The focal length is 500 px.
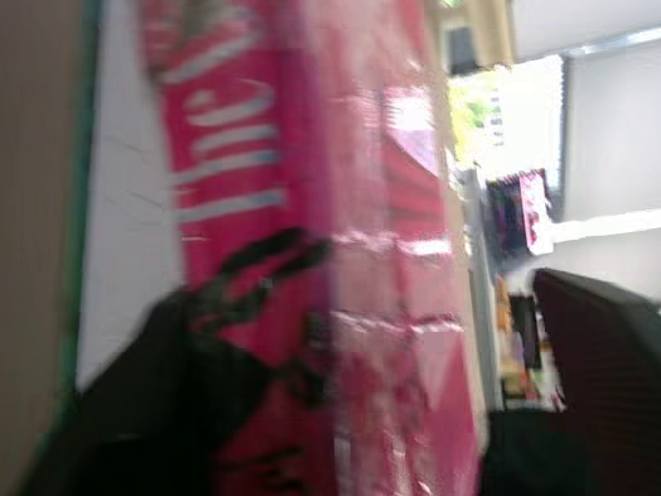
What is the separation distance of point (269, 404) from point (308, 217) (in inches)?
1.03

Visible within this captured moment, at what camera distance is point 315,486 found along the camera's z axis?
0.07m

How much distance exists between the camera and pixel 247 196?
0.233 feet

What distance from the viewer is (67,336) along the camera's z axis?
0.10 m

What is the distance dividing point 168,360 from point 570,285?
0.228ft

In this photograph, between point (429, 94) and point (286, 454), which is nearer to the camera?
point (286, 454)

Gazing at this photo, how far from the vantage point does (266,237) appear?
70mm

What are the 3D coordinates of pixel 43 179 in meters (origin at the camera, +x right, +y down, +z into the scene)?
(-0.056, -0.013, 0.097)

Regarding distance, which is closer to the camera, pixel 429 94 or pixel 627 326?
pixel 627 326

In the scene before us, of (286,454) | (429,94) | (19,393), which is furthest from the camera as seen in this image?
(429,94)

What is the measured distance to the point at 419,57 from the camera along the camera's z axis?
0.403 ft

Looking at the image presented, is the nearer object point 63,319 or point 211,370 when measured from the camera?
point 211,370

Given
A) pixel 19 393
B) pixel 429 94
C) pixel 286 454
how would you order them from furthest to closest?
1. pixel 429 94
2. pixel 19 393
3. pixel 286 454

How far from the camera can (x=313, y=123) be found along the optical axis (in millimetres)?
73

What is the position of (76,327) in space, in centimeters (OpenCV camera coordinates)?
(-5.2, 1.6, 10.1)

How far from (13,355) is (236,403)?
47 mm

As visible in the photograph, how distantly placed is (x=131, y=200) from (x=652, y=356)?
0.344 feet

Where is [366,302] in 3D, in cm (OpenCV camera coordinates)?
(0.5, 0.8, 7.2)

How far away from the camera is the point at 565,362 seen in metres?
0.09

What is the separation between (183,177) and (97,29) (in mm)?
64

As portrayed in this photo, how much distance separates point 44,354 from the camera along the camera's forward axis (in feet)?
0.31

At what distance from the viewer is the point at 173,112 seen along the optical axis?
0.08m
